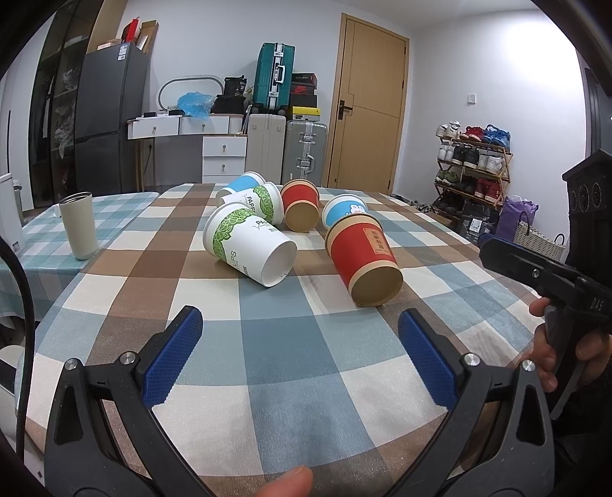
pixel column 421, row 120 rearward offset from pixel column 467, row 103 ... 73 cm
closer one (pixel column 148, row 100, pixel column 142, row 272) ... pixel column 142, row 272
lens-to-pixel column 431, row 300 distance ... 25 cm
pixel column 318, row 72 distance to camera ... 207 cm
pixel column 399, row 142 distance from lens ... 269 cm
pixel column 399, row 142–pixel column 431, row 300 distance ... 304 cm
